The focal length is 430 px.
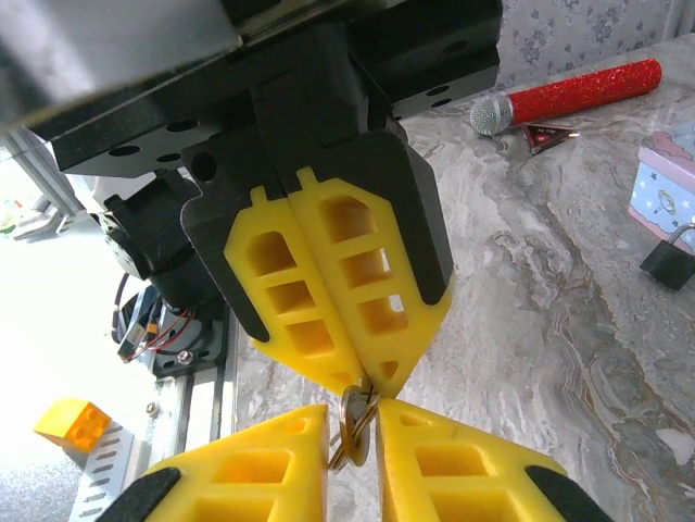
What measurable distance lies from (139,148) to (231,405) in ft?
1.000

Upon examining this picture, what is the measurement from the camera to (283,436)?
7.4 centimetres

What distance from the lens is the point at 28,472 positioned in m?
0.358

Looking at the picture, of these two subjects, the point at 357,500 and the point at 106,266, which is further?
the point at 106,266

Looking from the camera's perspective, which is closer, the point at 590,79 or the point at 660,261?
the point at 660,261

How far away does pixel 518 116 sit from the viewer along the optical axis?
0.531m

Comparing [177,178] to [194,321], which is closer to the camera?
[177,178]

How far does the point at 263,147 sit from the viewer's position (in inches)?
3.43

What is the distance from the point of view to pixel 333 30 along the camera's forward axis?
0.251ft

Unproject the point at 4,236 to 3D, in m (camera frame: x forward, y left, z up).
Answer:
(0.676, 0.555, 0.040)

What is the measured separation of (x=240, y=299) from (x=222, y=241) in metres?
0.015

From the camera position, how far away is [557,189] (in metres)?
0.451

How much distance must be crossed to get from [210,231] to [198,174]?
13 mm

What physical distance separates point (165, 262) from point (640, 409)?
382 mm

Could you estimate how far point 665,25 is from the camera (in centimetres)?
67.1

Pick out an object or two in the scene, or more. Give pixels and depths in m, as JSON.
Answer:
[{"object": "marble table", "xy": [543, 326], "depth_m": 0.338}, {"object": "padlock", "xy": [668, 261], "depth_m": 0.327}, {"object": "pale blue tin", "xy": [665, 179], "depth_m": 0.343}]

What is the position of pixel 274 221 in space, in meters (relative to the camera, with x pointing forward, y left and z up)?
(0.090, 0.016, 0.009)

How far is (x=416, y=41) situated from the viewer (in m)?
0.094
